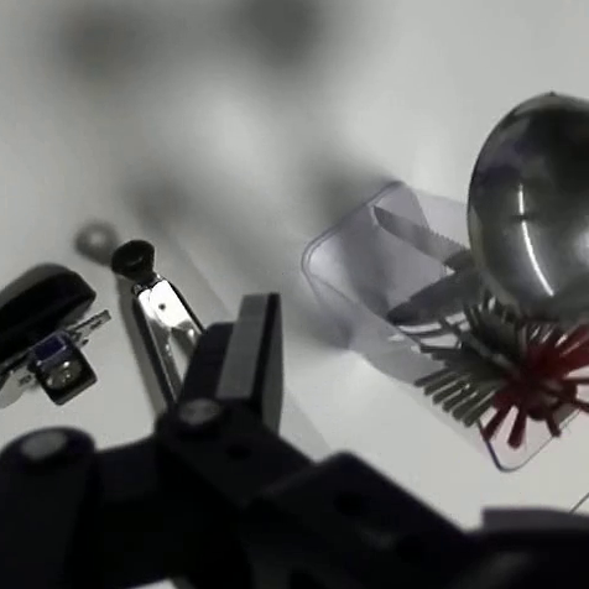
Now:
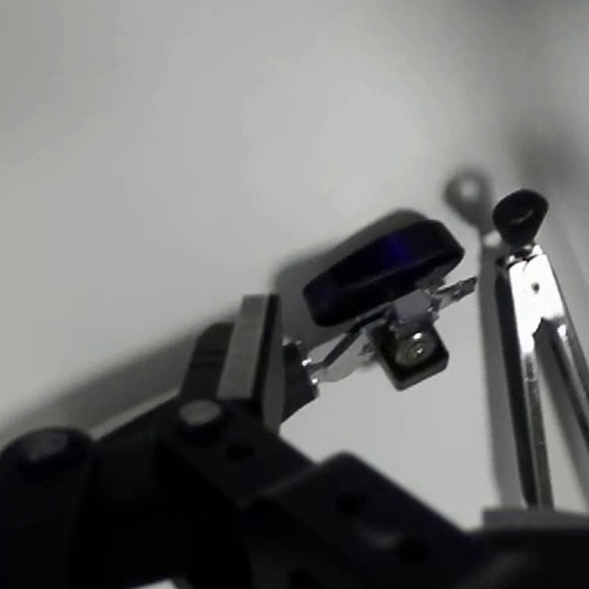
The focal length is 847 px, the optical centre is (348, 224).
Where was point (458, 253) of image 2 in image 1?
[90, 294]
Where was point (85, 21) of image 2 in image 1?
out of view
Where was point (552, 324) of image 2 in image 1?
[182, 331]
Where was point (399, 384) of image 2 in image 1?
[56, 401]
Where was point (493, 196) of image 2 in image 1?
[116, 240]
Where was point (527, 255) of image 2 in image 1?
[150, 283]
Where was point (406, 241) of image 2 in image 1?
[42, 294]
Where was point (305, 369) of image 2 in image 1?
out of view
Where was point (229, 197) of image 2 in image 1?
out of view
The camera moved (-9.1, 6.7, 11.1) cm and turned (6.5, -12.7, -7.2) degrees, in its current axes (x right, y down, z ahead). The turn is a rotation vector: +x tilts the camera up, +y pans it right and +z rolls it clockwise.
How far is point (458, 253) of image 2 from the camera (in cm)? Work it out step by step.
Same point in image 1: (90, 294)
Lens distortion: small
Corrected for the turn = (90, 294) rotated by (-6.5, 12.7, 7.2) degrees = (270, 367)
Parallax in x = 270 - 458 = -188 px
Pixels from centre = 270 - 348 = -78 px
Depth = (focal length * move right - pixels from centre * move ahead) / parallax = (847 * (-9.1) - (-78) * 11.1) / (-188) = (-7707.7 - (-865.8)) / (-188) = -6841.9 / (-188) = 36.4 cm
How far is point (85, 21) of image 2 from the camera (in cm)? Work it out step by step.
Same point in image 1: out of view, so can't triangulate
Depth: about 31.9 cm
